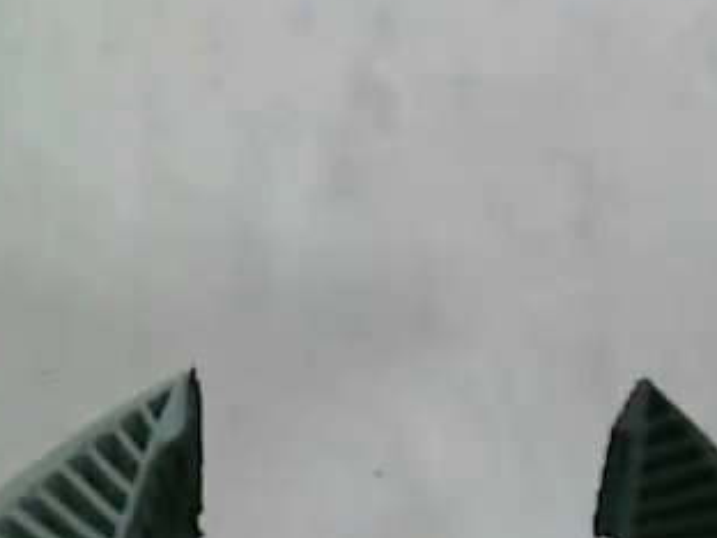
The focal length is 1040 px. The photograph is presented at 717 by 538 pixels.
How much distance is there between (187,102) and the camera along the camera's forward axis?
6.60 inches

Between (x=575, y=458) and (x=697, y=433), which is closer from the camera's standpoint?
(x=697, y=433)

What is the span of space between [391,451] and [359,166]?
0.045 meters

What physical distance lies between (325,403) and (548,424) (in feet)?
0.111

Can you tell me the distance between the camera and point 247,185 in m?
0.166

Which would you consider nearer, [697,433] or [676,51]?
[697,433]

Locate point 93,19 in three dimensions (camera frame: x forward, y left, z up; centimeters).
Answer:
(17.0, 4.5, 4.2)

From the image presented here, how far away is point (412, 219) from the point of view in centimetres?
16.3

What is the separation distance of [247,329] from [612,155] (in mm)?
62

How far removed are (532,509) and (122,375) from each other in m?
0.067

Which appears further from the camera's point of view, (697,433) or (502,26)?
(502,26)

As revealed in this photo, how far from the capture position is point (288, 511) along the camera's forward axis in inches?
6.45

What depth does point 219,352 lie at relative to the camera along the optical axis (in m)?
0.166

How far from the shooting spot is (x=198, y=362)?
0.545 ft

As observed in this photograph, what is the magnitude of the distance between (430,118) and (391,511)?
0.200 ft

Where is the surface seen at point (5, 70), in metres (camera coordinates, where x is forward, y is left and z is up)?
(0.171, 0.060, 0.034)

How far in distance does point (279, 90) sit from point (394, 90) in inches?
0.73

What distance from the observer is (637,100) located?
16.1cm

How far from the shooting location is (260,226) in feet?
0.544

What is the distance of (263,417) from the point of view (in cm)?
16.5

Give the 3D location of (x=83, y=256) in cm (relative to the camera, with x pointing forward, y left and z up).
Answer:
(16.9, 4.5, 0.2)
